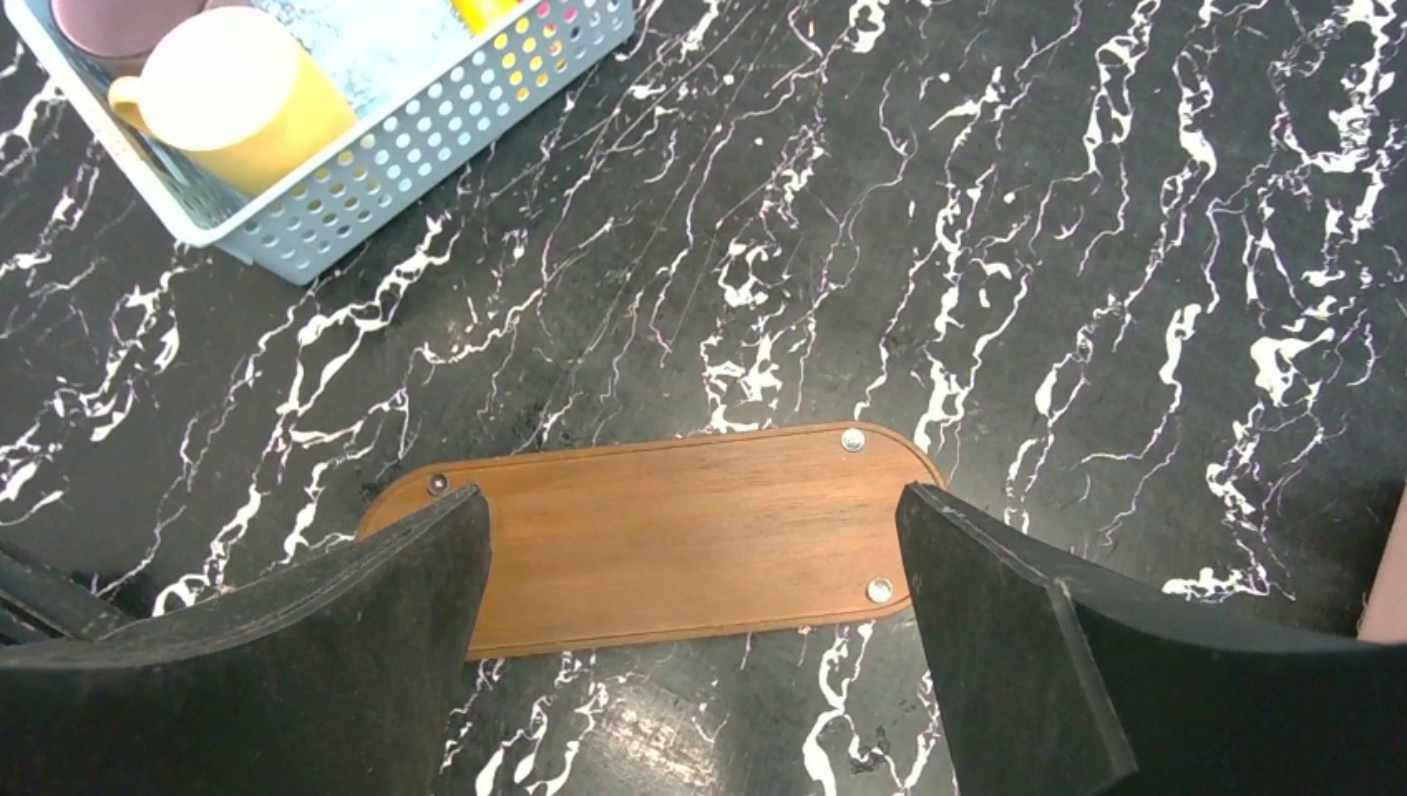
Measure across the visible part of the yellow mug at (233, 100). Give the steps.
True size: about 7.6 cm
Endpoints: (179, 148), (300, 44)
Size in the image = sqrt((300 - 179)^2 + (148 - 44)^2) = 160 px
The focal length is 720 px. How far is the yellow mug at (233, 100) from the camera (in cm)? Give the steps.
Distance = focal length * true size / size in the image = 720 * 7.6 / 160 = 34.2 cm
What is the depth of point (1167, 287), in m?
0.415
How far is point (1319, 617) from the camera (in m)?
0.371
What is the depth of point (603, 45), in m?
0.450
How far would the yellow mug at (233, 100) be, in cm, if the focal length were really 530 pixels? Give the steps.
Distance = focal length * true size / size in the image = 530 * 7.6 / 160 = 25.2 cm
